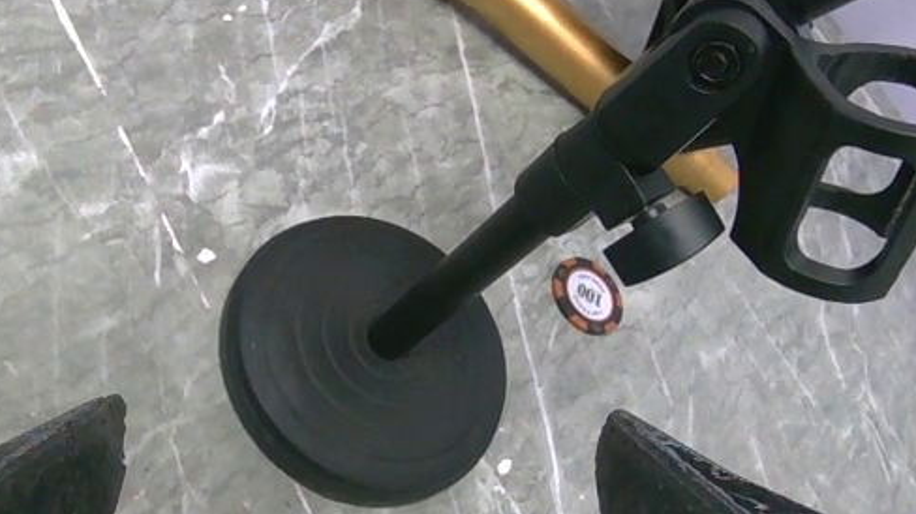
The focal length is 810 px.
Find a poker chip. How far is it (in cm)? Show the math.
Position in the image: (584, 287)
Edges: (557, 266), (617, 326)
Apparent size = sqrt((617 - 557)^2 + (326 - 266)^2) = 85 px
Actual size ≈ 4.0 cm
Depth = focal length * actual size / apparent size = 810 * 4.0 / 85 = 38.1 cm
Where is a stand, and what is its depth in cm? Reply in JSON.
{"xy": [357, 340], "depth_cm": 29.6}
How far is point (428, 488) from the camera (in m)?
0.293
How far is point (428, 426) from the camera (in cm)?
29.7
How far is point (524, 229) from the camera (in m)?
0.225
